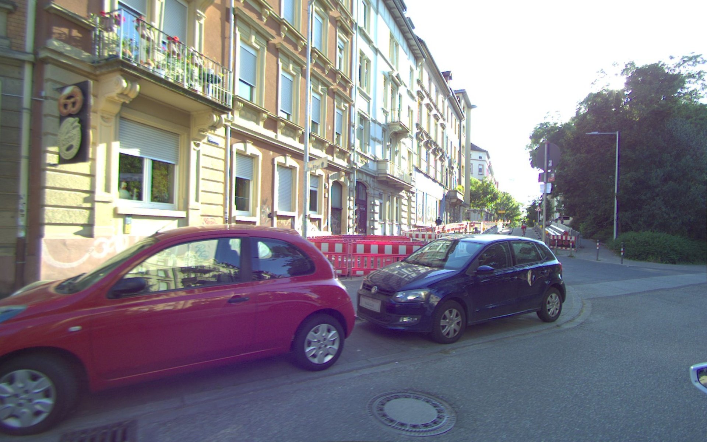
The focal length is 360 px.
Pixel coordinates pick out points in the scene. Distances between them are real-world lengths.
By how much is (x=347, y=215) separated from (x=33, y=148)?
44.2ft

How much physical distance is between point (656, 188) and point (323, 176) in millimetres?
20364

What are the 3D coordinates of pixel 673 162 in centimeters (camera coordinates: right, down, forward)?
(1916, -356, 2189)

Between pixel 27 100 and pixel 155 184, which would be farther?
pixel 155 184

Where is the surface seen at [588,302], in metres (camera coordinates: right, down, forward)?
(4.90, 1.59, 7.64)

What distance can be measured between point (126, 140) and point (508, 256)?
8459 mm

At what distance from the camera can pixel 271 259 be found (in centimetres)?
492

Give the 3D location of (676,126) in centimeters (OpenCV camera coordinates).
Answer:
(1973, -574, 2236)

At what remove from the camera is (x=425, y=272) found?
5117mm

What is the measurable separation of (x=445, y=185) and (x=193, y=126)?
121ft

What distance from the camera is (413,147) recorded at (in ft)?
100

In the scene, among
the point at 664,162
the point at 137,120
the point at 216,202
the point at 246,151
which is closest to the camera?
the point at 137,120

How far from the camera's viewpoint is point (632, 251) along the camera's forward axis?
2002 centimetres

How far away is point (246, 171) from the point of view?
1214cm

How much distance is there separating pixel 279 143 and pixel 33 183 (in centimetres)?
770

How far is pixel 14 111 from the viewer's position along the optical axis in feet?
21.4

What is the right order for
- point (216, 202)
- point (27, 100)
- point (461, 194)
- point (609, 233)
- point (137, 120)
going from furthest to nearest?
1. point (461, 194)
2. point (609, 233)
3. point (216, 202)
4. point (137, 120)
5. point (27, 100)

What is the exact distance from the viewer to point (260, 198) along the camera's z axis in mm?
12602

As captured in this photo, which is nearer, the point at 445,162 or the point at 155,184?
the point at 155,184

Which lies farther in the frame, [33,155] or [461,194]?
[461,194]

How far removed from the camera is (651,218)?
2162cm

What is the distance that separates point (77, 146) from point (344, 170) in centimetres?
1311

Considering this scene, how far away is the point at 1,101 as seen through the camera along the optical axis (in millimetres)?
6483
